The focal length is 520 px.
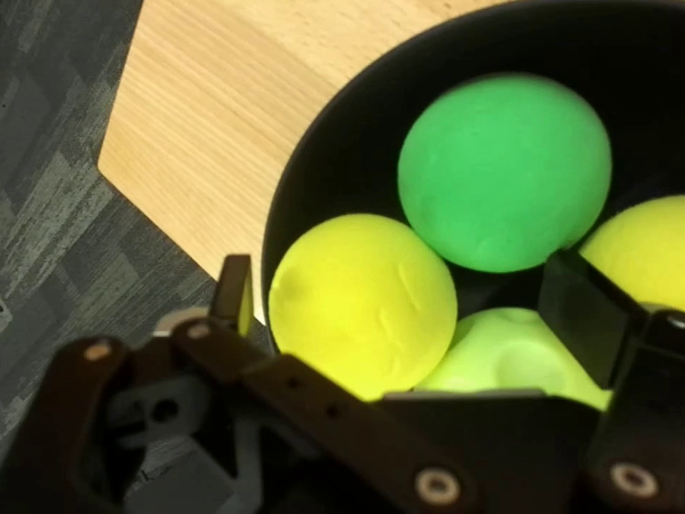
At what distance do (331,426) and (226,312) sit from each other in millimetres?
55

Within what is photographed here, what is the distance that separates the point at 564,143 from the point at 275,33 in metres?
0.138

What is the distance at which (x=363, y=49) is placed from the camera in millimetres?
205

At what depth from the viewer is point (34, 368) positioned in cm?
206.7

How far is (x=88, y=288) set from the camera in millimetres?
1746

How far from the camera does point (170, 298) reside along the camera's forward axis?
1.573 meters

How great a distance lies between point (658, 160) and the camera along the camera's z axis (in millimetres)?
164

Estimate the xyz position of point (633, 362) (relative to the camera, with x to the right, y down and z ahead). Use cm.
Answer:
(5.2, 1.9, 9.6)

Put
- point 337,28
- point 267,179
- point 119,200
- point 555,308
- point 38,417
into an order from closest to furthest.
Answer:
point 38,417 < point 555,308 < point 337,28 < point 267,179 < point 119,200

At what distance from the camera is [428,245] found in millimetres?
163

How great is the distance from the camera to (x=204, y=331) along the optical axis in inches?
4.49

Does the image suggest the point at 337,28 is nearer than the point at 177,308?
Yes

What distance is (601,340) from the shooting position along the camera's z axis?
0.439 ft

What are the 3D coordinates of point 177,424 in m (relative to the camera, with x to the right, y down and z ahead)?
(-0.035, 0.036, 0.111)

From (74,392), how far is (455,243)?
0.105 m

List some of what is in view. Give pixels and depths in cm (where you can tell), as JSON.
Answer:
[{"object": "green ball", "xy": [504, 171], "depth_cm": 13.7}, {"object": "yellow ball", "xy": [359, 300]}]

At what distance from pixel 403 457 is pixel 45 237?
2.006 m

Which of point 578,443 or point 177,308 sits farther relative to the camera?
point 177,308
